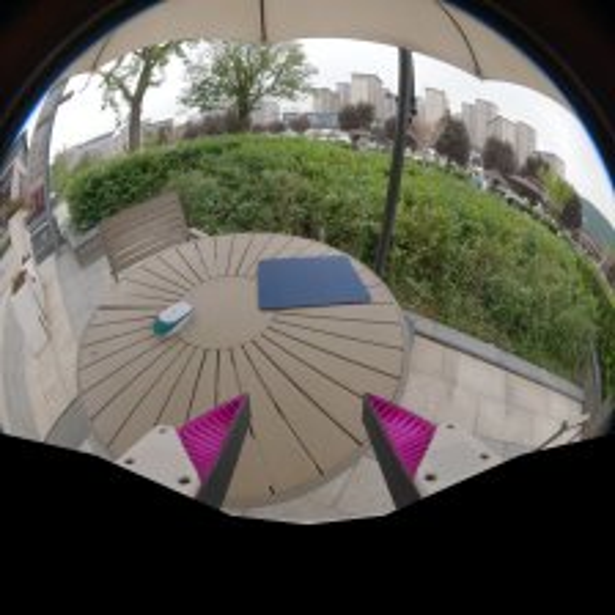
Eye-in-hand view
In the real scene, the surface at [454, 358] and the mouse at pixel [174, 319] are separated by 159 cm, point to point.
The z-distance from the camera to the slatted wooden chair at pixel [144, 231] is 92 cm.
Along the camera's viewing axis, the dark blue mat at pixel [314, 281] is 57 cm out.
The range from the camera to the mouse at pixel [174, 319] is 42 cm.
The picture puts the dark parasol pole at pixel [396, 166] at a depth of 76 cm.
Of the surface at [459, 418] and the round desk at pixel [262, 372], the one farther from the camera is the surface at [459, 418].
